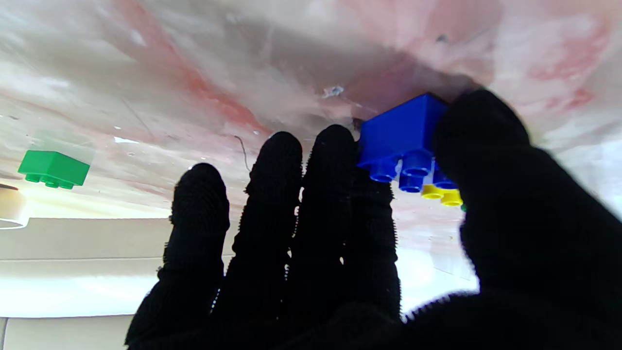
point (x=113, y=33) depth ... 3.3 inches
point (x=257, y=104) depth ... 4.3 inches
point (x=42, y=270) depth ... 13.9 inches
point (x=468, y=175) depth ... 2.7 inches
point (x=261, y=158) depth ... 4.1 inches
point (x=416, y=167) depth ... 3.7 inches
